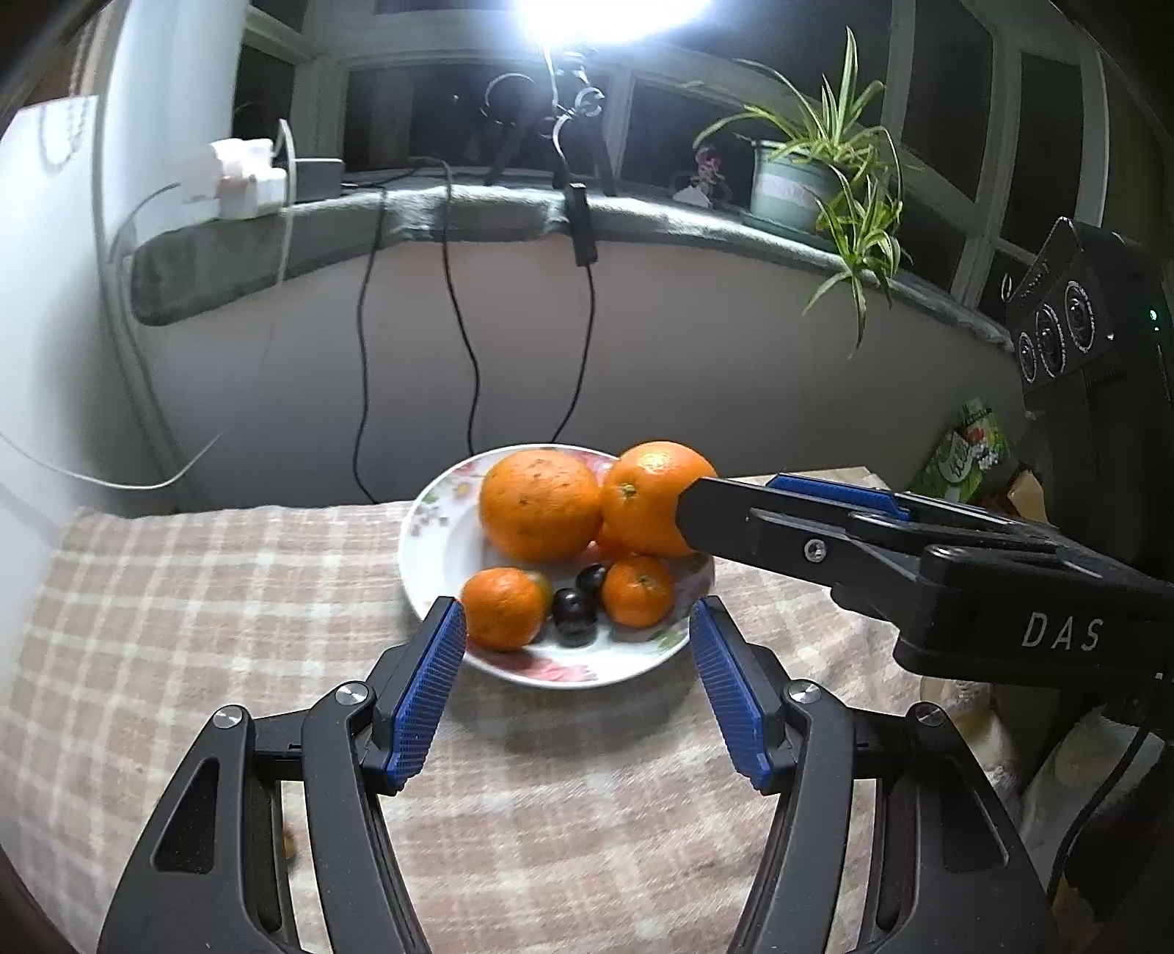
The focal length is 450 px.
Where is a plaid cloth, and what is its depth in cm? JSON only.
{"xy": [596, 820], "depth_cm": 16.3}
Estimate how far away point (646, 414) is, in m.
0.468
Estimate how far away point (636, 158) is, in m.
0.867
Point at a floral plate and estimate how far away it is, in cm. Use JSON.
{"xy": [446, 548], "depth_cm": 25.1}
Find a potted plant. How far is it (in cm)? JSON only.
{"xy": [829, 177], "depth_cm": 34.8}
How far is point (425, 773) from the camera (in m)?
0.169
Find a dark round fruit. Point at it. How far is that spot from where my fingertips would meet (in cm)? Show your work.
Where the fingertips would meet: at (577, 605), depth ≈ 13.1 cm
Dark round fruit: at (572, 610), depth ≈ 22.5 cm
Forward = object depth - fingertip depth = 22.5 - 13.1 = 9.4 cm
Right of the fingertips ≈ -0.3 cm
Down from the fingertips ≈ 2.8 cm
Straight-line distance = √(forward² + right² + down²) = √(9.4² + (-0.3)² + 2.8²) = 9.8 cm
